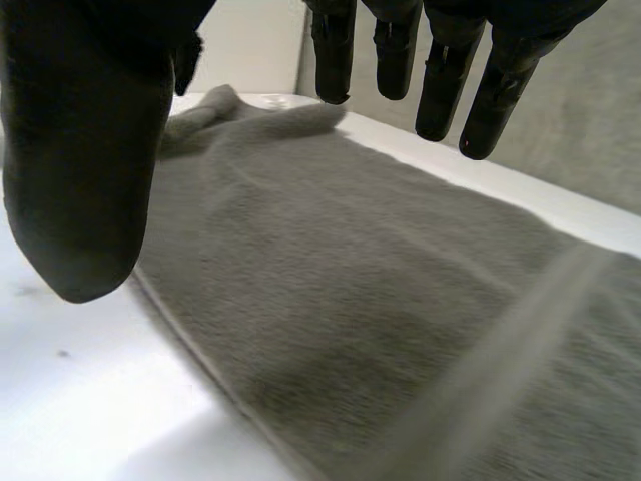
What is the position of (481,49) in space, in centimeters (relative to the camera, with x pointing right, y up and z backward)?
(27.5, 31.4, -65.6)

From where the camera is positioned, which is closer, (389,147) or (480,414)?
(480,414)

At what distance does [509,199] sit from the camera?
20.99 inches

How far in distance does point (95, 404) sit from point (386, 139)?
2.047 feet

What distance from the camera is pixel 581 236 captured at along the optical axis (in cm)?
45.9

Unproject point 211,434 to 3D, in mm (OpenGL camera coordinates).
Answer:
(-47, -88, -175)

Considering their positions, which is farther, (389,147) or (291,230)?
(389,147)

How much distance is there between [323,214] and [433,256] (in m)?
0.102

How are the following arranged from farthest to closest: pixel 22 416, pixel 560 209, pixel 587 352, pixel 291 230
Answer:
pixel 560 209
pixel 291 230
pixel 587 352
pixel 22 416

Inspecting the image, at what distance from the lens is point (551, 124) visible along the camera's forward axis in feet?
2.001

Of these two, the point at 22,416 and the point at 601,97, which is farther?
the point at 601,97

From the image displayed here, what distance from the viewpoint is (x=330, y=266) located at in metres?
0.293

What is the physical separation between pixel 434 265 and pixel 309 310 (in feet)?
0.392

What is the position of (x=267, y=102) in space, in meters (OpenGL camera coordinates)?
(-0.100, 0.274, -0.804)

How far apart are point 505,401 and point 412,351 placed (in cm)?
5.3

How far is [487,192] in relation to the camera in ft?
1.786

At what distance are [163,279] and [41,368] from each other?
83 mm

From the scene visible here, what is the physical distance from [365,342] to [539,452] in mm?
97

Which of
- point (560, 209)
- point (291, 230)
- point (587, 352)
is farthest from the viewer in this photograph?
point (560, 209)

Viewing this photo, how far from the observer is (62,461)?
15.8cm

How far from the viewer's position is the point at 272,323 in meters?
0.235

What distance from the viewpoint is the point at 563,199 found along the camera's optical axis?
0.571m

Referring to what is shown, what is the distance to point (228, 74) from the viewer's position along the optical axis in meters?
0.814
